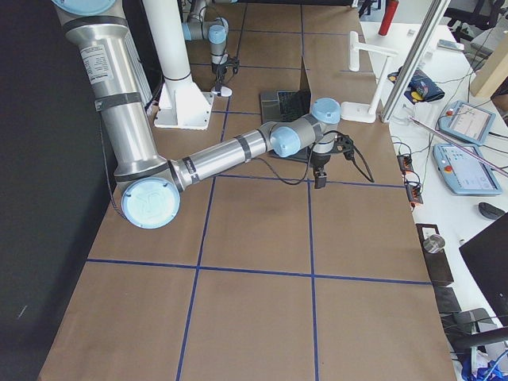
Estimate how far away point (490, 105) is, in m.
1.663
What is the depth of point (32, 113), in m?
0.826
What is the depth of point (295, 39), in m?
1.889
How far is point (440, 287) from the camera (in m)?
1.059
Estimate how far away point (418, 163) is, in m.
1.426
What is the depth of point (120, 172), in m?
0.611
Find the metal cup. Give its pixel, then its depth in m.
(435, 243), 1.088 m
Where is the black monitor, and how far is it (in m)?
(485, 255), 0.904 m
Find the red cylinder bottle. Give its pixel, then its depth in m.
(390, 12), 2.006 m
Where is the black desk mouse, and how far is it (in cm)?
(486, 209), 124.8 cm
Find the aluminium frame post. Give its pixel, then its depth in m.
(430, 27), 1.054 m
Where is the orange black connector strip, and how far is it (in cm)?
(414, 191), 128.4 cm
